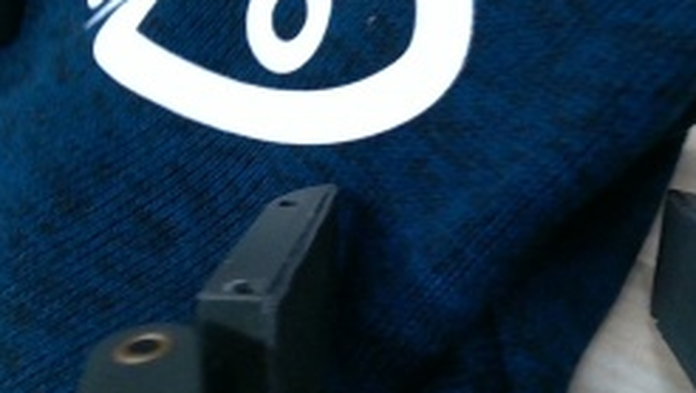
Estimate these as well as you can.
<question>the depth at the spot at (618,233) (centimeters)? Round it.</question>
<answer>9 centimeters</answer>
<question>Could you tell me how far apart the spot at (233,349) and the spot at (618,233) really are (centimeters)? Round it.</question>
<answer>6 centimeters</answer>
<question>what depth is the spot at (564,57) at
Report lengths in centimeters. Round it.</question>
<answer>9 centimeters</answer>
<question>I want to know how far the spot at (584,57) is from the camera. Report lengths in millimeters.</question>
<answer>85 millimeters</answer>
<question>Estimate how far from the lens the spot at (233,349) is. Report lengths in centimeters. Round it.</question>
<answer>7 centimeters</answer>
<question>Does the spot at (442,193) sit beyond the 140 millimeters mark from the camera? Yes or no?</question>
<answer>no</answer>
